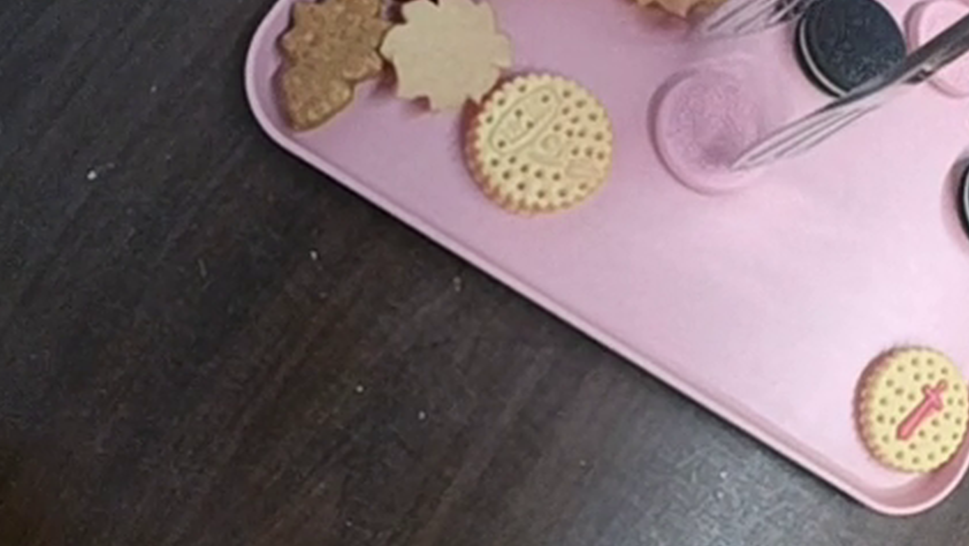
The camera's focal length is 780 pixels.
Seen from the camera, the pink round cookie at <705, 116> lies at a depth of 270 millimeters.
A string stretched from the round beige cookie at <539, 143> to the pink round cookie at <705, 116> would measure 63 millimeters.
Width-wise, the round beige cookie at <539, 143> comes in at 48 millimeters.
